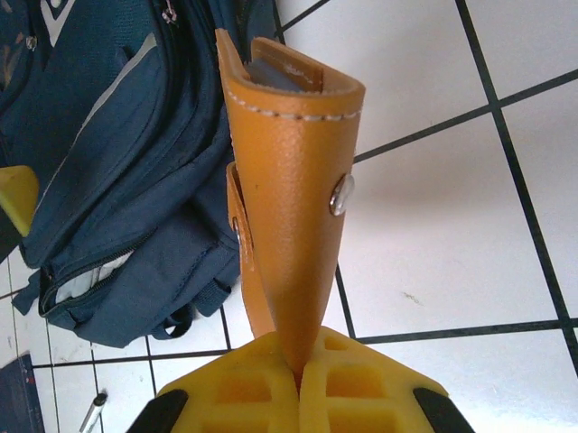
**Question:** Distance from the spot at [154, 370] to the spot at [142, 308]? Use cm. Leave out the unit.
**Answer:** 10

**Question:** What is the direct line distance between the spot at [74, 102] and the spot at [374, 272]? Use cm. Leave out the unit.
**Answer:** 25

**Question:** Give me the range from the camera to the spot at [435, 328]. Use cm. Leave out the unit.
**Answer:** 18

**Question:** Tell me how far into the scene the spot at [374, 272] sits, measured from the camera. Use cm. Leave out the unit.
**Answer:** 20

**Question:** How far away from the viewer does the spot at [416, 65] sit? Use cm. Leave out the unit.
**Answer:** 18

